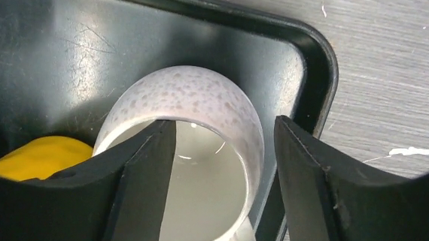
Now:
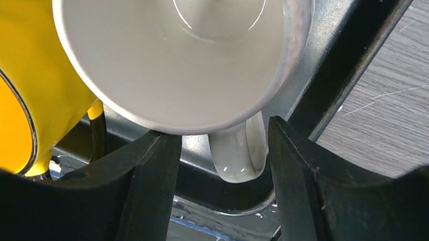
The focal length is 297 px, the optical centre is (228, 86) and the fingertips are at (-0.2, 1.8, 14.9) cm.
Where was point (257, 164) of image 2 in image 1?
out of view
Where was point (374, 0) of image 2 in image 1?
[304, 115]
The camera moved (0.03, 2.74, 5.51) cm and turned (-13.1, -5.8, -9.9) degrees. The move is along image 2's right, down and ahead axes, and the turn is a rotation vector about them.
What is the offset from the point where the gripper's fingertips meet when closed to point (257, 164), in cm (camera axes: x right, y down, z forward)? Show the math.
Same point in image 1: out of view, so can't triangulate
Estimated depth ≈ 13.3 cm
Right of the camera = (x - centre x) × depth / focal length = (257 - 228) × 13.3 / 297 = 1.3 cm
Down from the camera = (y - centre y) × depth / focal length = (164 - 86) × 13.3 / 297 = 3.5 cm
From the fingertips = (right, down, depth) - fingertips = (1.3, 3.5, 13.3) - (-0.2, 1.8, 14.9) = (1.5, 1.7, -1.6) cm
Between the fingers? yes
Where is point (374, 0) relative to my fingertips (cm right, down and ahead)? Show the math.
Same point in image 1: (304, 115)
Lens distortion: small
Corrected for the turn = (304, 115) rotated by (13.1, 5.8, 9.9) degrees = (336, 63)
Shift in y = 63 - 0 = 63 px
Pixels from centre = 63 - 86 = -23 px
Depth = (focal length × move down - pixels from centre × move ahead) / shift = (297 × 2.74 - (-23) × 5.51) / 63 = (813.78 - (-126.73)) / 63 = 940.51 / 63 = 14.9 cm
Right of the camera = (x - centre x) × depth / focal length = (374 - 228) × 14.9 / 297 = 7.3 cm
Down from the camera = (y - centre y) × depth / focal length = (0 - 86) × 14.9 / 297 = -4.3 cm
From the fingertips = (right, down, depth) - fingertips = (7.3, -4.3, 14.9) - (-0.2, 1.8, 14.9) = (7.5, -6.1, 0.0) cm
Between the fingers? no
